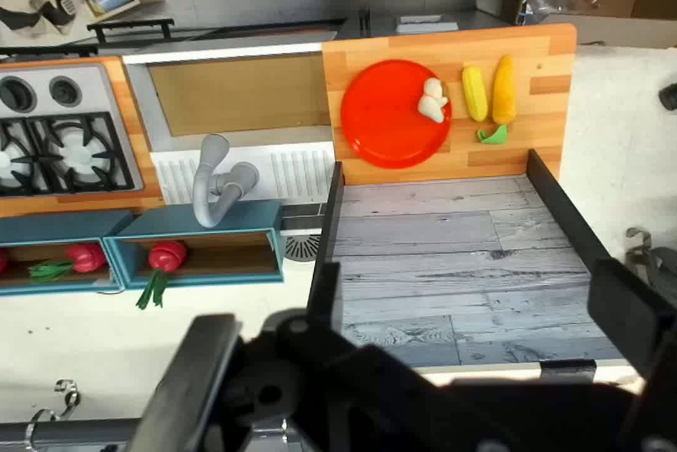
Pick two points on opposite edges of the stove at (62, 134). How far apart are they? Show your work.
Actual size: about 22.9 cm
Edge pixels: (58, 66), (66, 194)
Size in the image = sqrt((66 - 58)^2 + (194 - 66)^2) = 128 px
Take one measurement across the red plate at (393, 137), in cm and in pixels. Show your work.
Actual size: about 17.5 cm
Edge pixels: (341, 114), (451, 114)
Size in the image = 451 - 341 = 110 px
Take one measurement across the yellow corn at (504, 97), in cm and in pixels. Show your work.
Actual size: about 10.1 cm
Edge pixels: (504, 56), (504, 123)
Size in the image = 123 - 56 = 67 px
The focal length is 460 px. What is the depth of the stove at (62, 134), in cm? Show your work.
Distance from the camera = focal length * actual size / size in the image = 460 * 22.9 / 128 = 82.3 cm
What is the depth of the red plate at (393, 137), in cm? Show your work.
Distance from the camera = focal length * actual size / size in the image = 460 * 17.5 / 110 = 73.2 cm
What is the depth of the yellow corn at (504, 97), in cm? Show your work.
Distance from the camera = focal length * actual size / size in the image = 460 * 10.1 / 67 = 69.3 cm
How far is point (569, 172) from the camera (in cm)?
135.9
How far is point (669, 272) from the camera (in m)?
1.40
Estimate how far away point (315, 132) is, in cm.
83.4
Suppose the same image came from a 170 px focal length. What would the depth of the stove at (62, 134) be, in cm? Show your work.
Distance from the camera = focal length * actual size / size in the image = 170 * 22.9 / 128 = 30.4 cm
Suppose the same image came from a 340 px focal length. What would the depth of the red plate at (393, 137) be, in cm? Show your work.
Distance from the camera = focal length * actual size / size in the image = 340 * 17.5 / 110 = 54.1 cm
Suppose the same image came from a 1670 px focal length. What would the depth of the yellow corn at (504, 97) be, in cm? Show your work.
Distance from the camera = focal length * actual size / size in the image = 1670 * 10.1 / 67 = 251.7 cm
